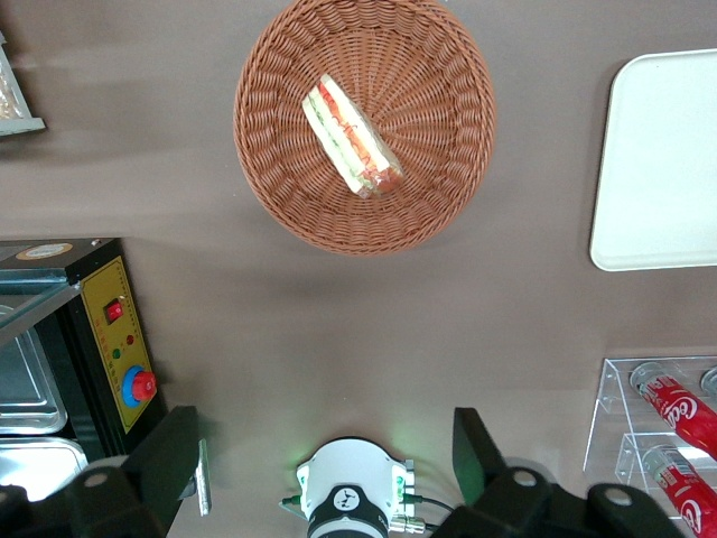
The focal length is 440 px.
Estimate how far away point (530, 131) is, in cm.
53.2
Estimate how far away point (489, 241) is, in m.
0.589
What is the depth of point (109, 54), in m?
0.512
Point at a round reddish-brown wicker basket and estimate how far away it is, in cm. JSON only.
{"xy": [401, 56], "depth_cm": 49.1}
